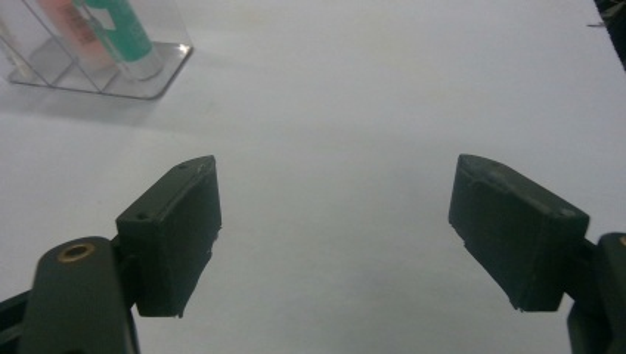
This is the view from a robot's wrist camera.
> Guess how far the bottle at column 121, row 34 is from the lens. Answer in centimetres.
17.3cm from the camera.
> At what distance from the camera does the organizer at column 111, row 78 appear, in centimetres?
Depth: 20.1cm.
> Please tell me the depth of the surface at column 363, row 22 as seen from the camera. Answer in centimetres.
Roughly 23.9cm from the viewpoint.
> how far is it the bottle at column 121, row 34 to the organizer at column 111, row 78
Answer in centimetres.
Roughly 3.9cm.
